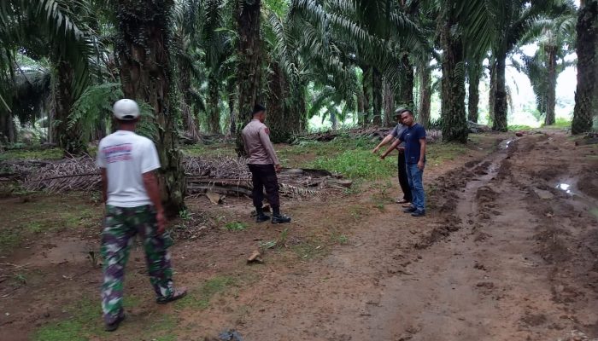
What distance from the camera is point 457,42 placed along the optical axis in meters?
15.3

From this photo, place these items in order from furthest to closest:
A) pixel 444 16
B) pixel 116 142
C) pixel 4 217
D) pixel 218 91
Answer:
pixel 218 91
pixel 444 16
pixel 4 217
pixel 116 142

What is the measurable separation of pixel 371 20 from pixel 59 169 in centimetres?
695

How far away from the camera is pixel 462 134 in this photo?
15.8 meters

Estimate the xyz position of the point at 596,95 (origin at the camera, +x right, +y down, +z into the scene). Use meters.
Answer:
(11.45, -2.88, 16.61)

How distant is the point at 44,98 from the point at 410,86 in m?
23.8

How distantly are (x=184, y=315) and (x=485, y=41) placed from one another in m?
5.39

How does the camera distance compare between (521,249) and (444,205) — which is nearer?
(521,249)

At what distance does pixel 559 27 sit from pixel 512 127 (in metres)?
7.83

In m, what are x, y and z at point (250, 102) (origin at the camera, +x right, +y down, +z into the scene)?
(-1.29, -1.81, 11.52)

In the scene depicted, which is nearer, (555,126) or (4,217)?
(4,217)

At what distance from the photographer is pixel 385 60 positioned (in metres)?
17.5

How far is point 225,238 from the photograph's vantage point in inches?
227

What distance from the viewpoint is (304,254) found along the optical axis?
16.9 feet

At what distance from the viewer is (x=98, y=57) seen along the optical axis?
694 centimetres

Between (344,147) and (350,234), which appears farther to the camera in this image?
(344,147)

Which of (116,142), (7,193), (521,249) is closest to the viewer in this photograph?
(116,142)

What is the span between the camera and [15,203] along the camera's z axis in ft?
24.8

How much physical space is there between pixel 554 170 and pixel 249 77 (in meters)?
7.84

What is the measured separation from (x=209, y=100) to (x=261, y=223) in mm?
25387

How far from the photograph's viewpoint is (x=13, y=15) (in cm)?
548

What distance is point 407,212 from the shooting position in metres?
7.07

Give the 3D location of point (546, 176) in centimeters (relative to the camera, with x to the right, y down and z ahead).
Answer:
(546, 14, 952)
